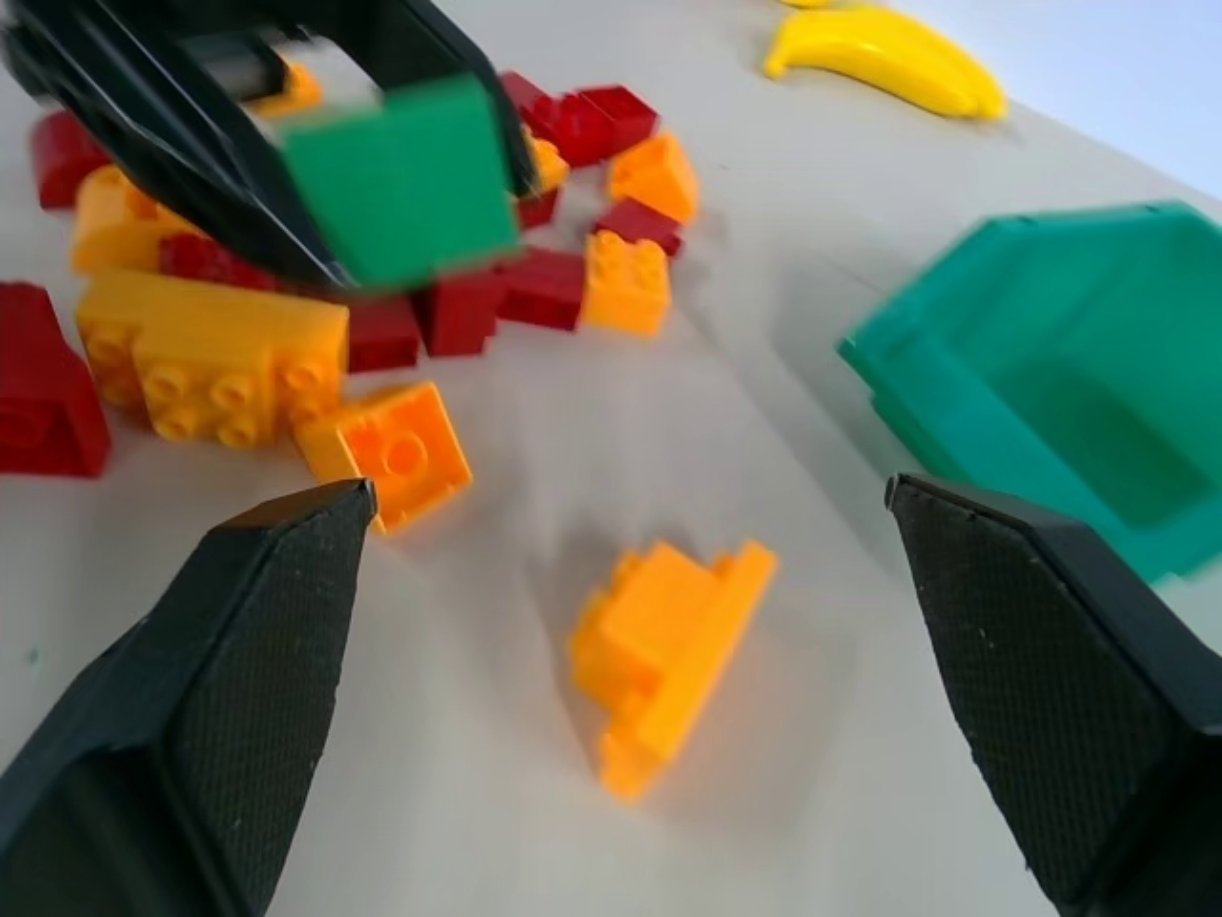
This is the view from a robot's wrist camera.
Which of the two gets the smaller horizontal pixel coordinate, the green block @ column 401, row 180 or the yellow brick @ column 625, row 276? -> The green block
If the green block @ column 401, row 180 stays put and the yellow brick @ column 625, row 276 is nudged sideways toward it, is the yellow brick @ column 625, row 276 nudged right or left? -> Left
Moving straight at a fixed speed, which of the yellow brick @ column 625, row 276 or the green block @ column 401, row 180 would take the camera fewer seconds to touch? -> The green block
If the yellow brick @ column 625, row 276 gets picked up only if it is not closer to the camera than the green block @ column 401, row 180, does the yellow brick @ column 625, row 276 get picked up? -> Yes
